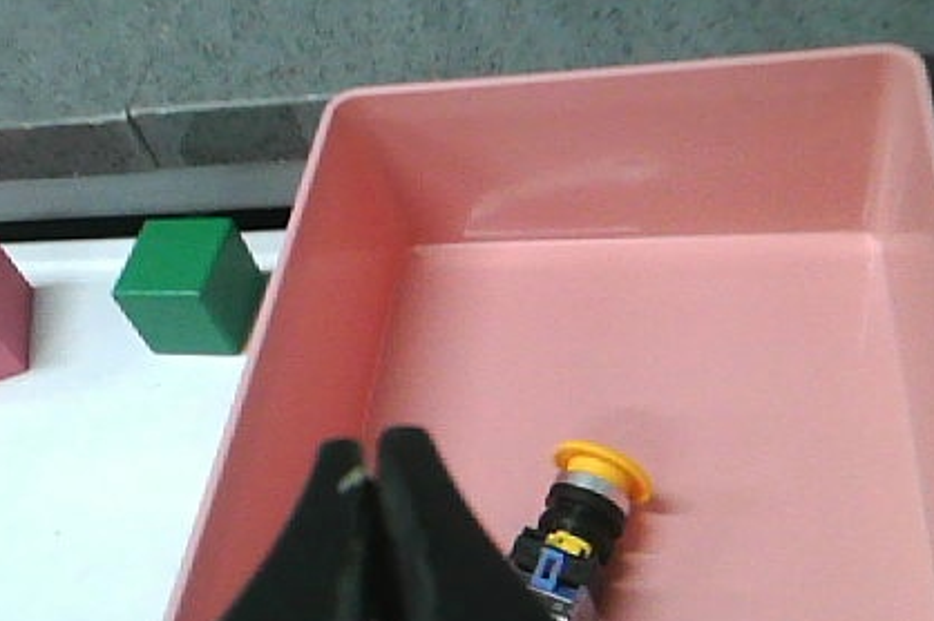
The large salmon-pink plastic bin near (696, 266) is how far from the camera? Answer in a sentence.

Judging by eye, the large salmon-pink plastic bin is 19.4 inches from the camera.

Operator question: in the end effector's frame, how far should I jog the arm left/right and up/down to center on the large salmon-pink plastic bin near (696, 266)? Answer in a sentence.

It's 5.6 inches right and 4.8 inches down in the gripper's frame.

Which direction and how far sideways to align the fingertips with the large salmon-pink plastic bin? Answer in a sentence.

The arm's lateral step to align the jaws with the large salmon-pink plastic bin is 5.6 inches right.

